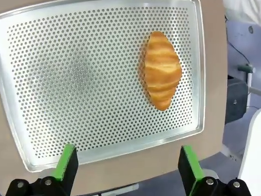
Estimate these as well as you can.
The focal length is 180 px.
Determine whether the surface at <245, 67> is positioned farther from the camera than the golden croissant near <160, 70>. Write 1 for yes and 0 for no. 1
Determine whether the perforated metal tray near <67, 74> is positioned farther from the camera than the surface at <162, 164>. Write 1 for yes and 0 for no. 0
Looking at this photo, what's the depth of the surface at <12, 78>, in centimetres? About 27.5 cm.
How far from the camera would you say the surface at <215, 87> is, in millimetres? About 404 mm.
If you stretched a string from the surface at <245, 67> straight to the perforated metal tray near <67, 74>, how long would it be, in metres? They're about 1.687 m apart.
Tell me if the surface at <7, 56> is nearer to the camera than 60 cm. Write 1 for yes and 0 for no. 1
